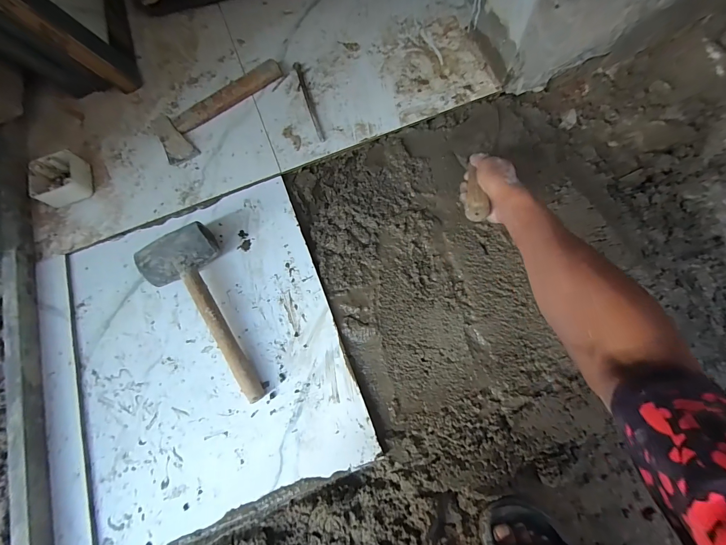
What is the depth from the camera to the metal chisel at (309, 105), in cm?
64.2
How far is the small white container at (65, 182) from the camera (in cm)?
60.4
